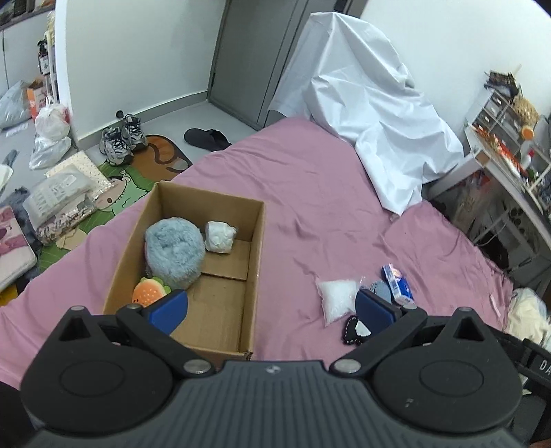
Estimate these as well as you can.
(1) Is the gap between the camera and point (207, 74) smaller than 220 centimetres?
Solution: yep
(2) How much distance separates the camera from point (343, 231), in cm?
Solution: 47.3 centimetres
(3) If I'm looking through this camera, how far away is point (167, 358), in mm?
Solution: 62 millimetres
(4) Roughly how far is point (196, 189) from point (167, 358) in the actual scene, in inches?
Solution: 11.3 inches
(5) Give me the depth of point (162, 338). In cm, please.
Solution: 7.1 centimetres
